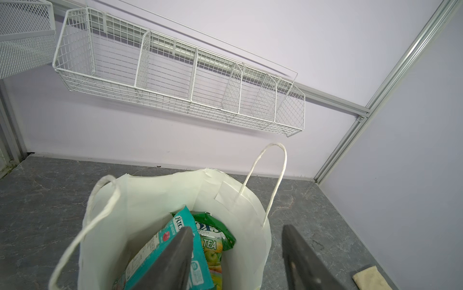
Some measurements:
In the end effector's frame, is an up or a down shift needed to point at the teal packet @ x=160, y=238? Go down.
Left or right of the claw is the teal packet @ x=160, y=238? Left for the teal packet @ x=160, y=238.
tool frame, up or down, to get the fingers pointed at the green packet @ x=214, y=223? It's down in the gripper's frame.
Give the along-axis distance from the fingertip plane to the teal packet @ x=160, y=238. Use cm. Roughly 10.5 cm.
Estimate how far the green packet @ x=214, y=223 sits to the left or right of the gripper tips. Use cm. Maybe 3.5 cm left.
